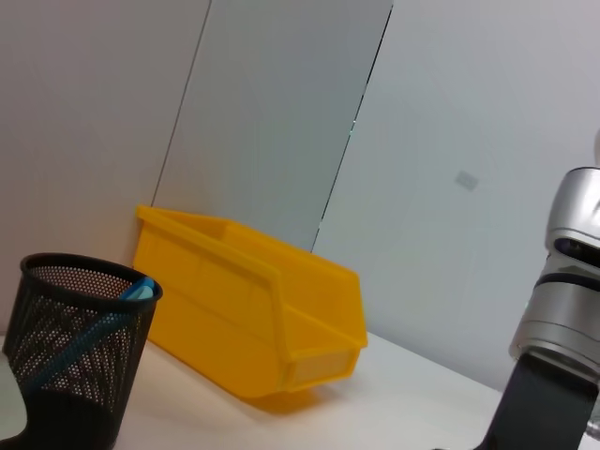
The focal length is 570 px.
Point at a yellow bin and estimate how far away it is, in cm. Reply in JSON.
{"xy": [257, 313], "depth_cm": 46.7}
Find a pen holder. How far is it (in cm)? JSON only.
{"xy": [76, 337], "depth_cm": 31.6}
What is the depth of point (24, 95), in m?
0.421
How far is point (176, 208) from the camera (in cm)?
60.2
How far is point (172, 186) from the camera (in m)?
0.585
